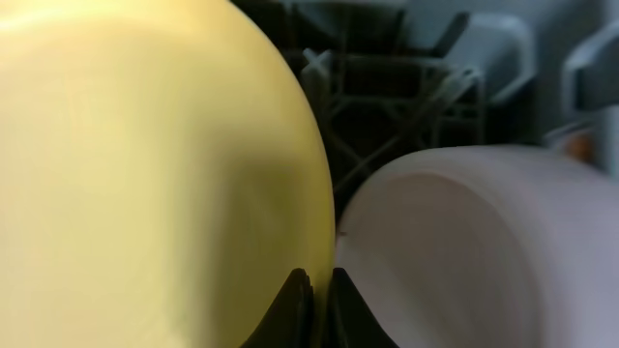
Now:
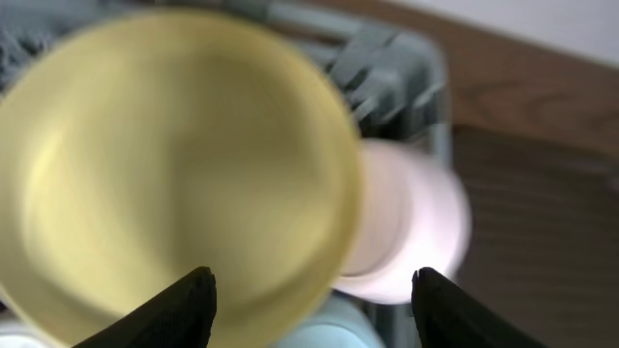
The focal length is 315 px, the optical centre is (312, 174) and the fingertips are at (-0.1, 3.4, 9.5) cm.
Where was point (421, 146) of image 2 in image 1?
[572, 150]
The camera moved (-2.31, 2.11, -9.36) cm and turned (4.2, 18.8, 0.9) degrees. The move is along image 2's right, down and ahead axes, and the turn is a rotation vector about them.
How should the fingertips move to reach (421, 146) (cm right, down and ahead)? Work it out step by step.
Same point in image 1: (572, 150)
Lens distortion: small
Corrected for the turn = (572, 150) rotated by (-4.2, -18.8, -0.9) degrees = (431, 173)
Parallax in y = 173 - 146 = 27 px
Pixels from centre = 173 - 174 = -1 px
Depth = (focal length · move down - pixels from centre · move ahead) / parallax = (315 · 2.11 - (-1) · (-9.36)) / 27 = (664.65 - 9.36) / 27 = 655.29 / 27 = 24.3 cm
Right of the camera = (x - centre x) · depth / focal length = (421 - 312) · 24.3 / 315 = 8.4 cm
Down from the camera = (y - centre y) · depth / focal length = (146 - 174) · 24.3 / 315 = -2.2 cm
Offset = (right, down, depth) - fingertips = (8.4, -2.2, 24.3) - (-0.1, 3.4, 9.5) = (8.5, -5.6, 14.8) cm
If I closed now, would that point be between the fingertips? no
